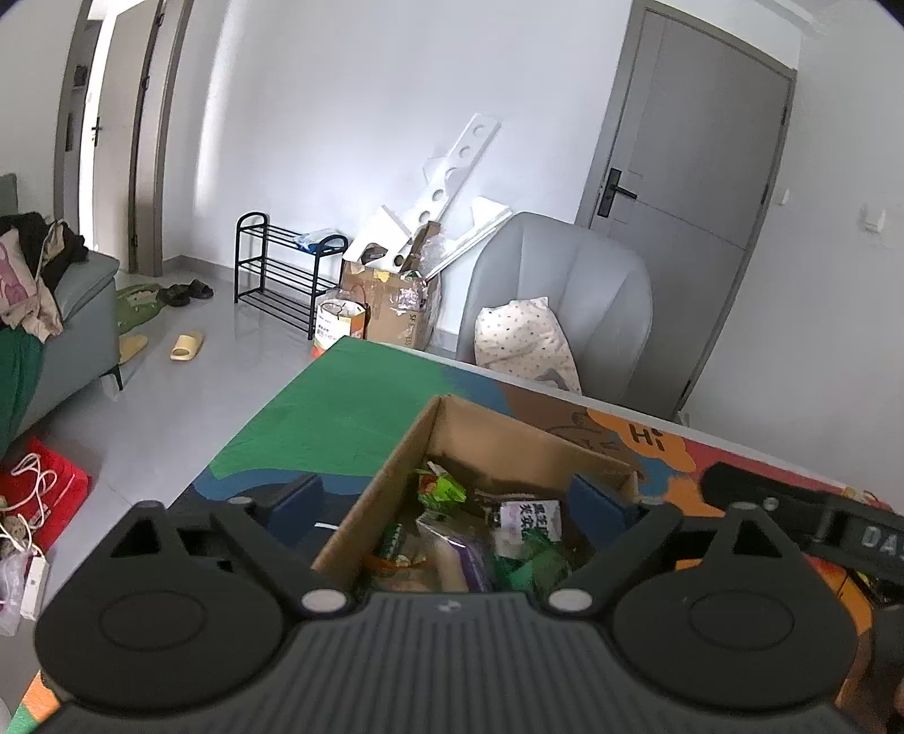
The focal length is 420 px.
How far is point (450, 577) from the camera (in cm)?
22.1
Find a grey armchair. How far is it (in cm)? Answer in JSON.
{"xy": [594, 284], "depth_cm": 102.4}
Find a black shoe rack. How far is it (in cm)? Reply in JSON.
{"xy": [268, 269], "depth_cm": 223.3}
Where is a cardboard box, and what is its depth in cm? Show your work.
Location: (403, 306)
Edge pixels: (358, 301), (437, 315)
Size in pixels = √((437 − 358)² + (315 − 301)²) = 80 px
True size ≈ 37.3 cm
Distance from the camera = focal length × true size ÷ size in pixels = 420 × 37.3 ÷ 80 = 195.8 cm
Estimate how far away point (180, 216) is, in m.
2.172
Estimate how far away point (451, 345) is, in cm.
209.3
